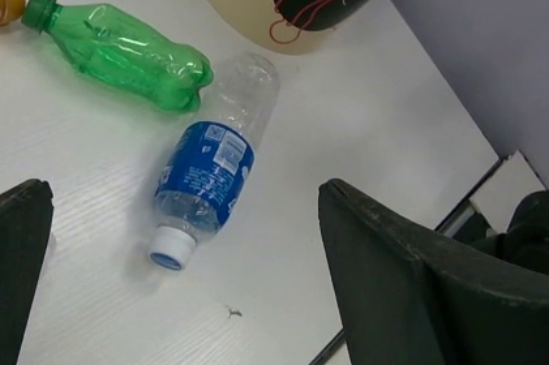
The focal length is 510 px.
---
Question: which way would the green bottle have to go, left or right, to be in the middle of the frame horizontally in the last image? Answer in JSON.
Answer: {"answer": "right"}

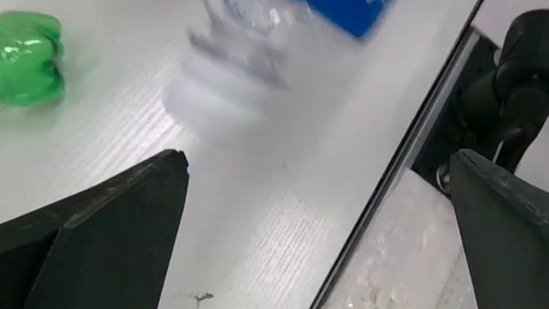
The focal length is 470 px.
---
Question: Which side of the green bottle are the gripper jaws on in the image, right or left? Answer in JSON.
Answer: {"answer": "right"}

